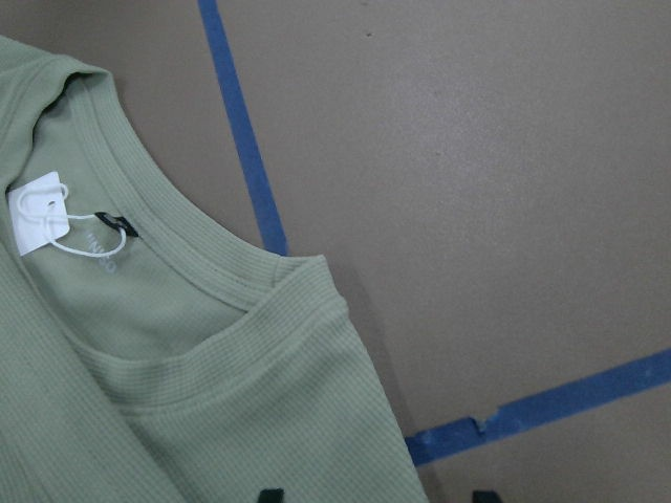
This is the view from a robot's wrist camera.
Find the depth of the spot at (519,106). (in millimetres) 211
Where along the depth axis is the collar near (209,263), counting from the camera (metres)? 0.206
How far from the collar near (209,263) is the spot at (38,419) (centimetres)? 9.0
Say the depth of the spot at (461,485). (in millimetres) 159
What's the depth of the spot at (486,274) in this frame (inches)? 7.3
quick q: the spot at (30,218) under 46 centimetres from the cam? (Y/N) Y.
